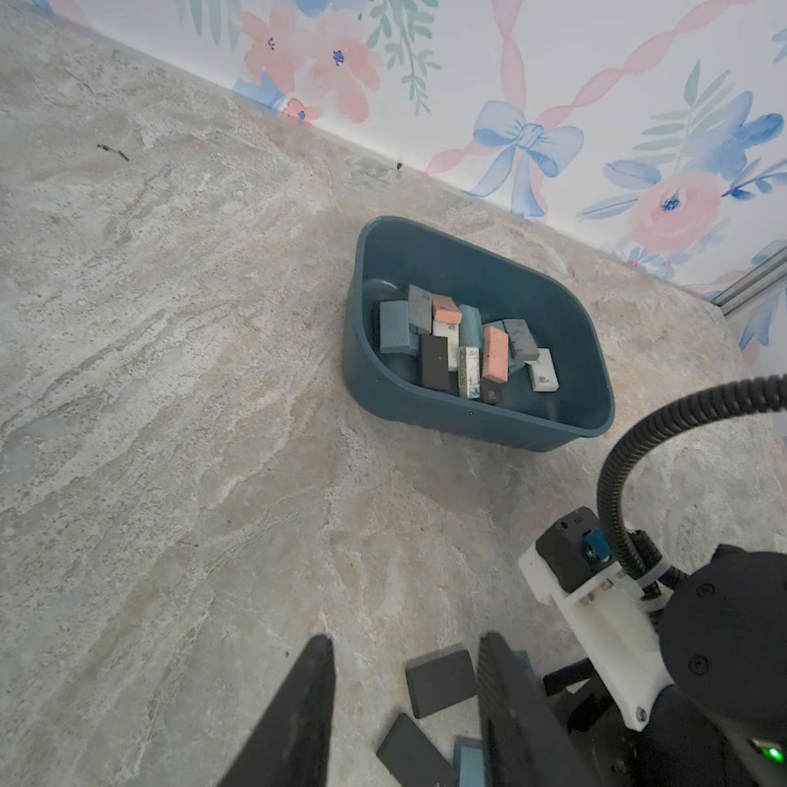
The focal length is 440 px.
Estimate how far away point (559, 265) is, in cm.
58.5
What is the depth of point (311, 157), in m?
0.458
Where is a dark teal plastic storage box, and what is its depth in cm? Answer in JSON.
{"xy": [406, 255], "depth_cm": 39.7}
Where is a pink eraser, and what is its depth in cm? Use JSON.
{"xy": [494, 337], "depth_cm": 40.2}
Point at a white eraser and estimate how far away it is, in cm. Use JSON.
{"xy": [542, 367], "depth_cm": 45.0}
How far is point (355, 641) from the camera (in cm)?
27.3
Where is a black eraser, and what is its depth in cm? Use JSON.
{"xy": [441, 681], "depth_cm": 27.5}
